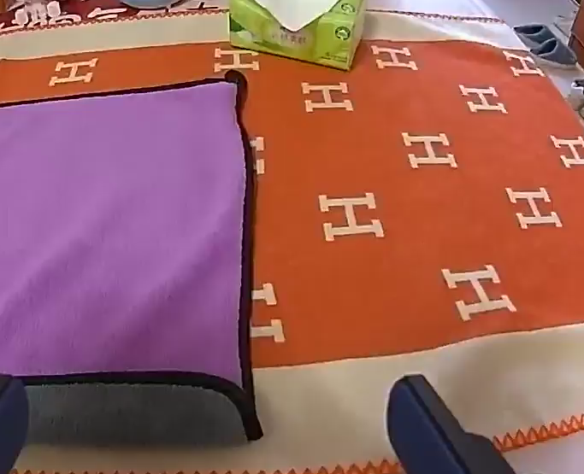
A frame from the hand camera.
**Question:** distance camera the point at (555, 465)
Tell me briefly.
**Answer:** Looks like 29.8 cm.

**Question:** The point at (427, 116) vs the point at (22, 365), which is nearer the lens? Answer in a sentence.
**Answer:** The point at (22, 365) is closest.

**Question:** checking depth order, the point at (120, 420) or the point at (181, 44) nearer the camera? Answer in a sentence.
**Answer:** I'd say the point at (120, 420).

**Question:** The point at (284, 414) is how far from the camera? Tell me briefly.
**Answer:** About 31.0 cm.

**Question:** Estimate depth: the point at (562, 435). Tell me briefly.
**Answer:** Approximately 31.1 cm.

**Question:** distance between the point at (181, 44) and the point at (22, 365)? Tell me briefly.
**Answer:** Straight line: 38.9 cm.

